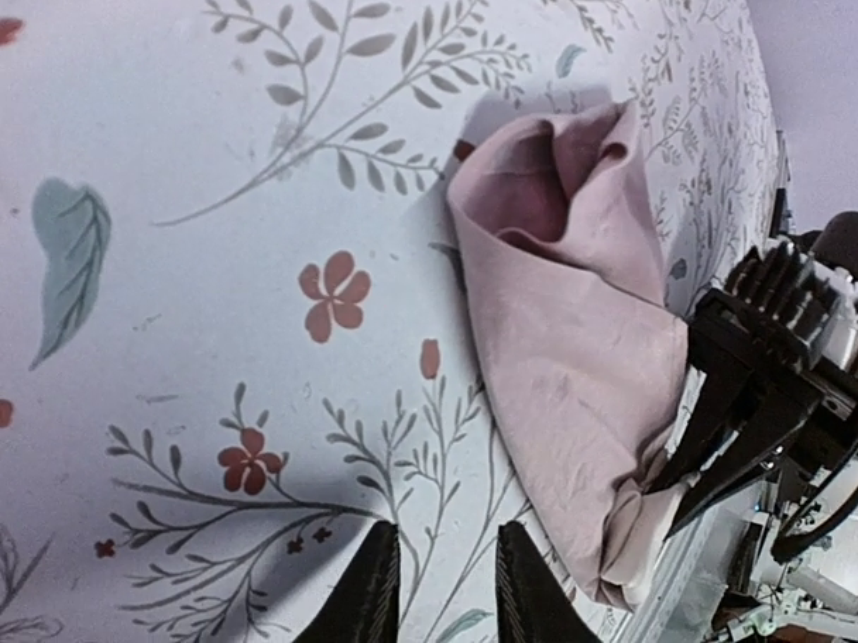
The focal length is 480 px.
Query: The pink fabric located at (582, 347): left or right of the hand?
Result: right
Query: Give the along-axis distance from the fingertip plane to the pink fabric located at (582, 347). I need it in m. Leave out the unit.
Result: 0.054
